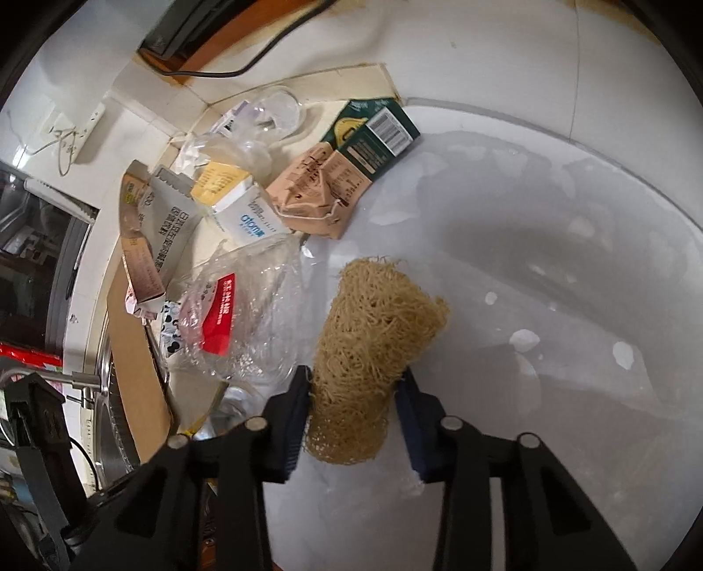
Point to a scourer. It may not be in the frame, in which case answer NOT_FOUND. Answer: (x=369, y=364)
How far does the spot at pixel (x=326, y=271) sit from the spot at pixel (x=390, y=168)? Tell me briefly. Answer: ~4 inches
depth of the spot at pixel (x=487, y=280)
Tell me briefly. Answer: I'd say 5 inches.
